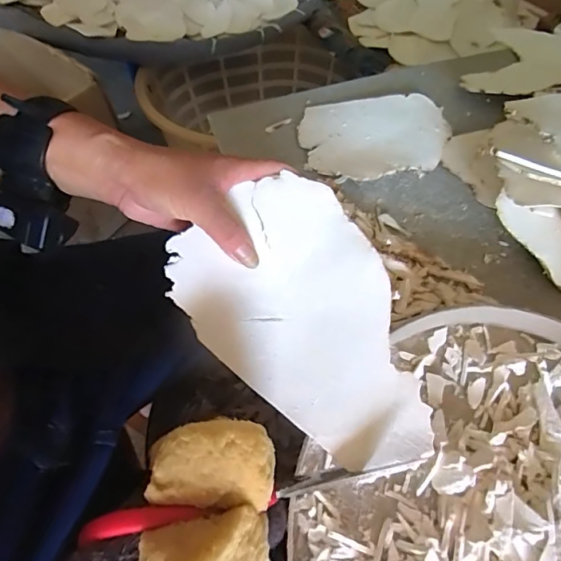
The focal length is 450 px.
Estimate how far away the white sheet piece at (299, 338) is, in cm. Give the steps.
Edge pixels: (230, 190), (424, 459)
Physical size ≈ 22.9 cm
Size in the image = sqrt((424 - 230)^2 + (459 - 190)^2) = 332 px
Depth = focal length * physical size / size in the image = 450 * 22.9 / 332 = 31.0 cm
